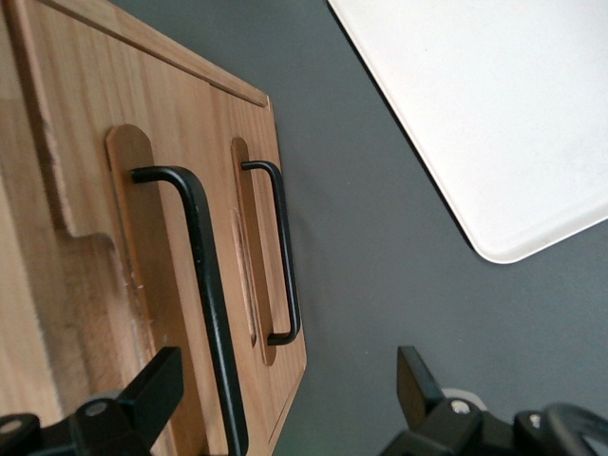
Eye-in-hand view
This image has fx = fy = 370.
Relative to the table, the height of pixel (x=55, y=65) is 30.6 cm.
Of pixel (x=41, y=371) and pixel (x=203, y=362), pixel (x=203, y=362) is lower.
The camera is 43.2 cm above the table.
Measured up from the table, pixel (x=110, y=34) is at 26.7 cm.
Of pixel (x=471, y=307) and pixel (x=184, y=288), pixel (x=471, y=307) is lower.
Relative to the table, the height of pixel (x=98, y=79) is 28.5 cm.
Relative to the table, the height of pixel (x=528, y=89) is 0.0 cm.
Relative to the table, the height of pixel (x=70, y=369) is 33.0 cm.
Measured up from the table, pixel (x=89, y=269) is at 31.1 cm.
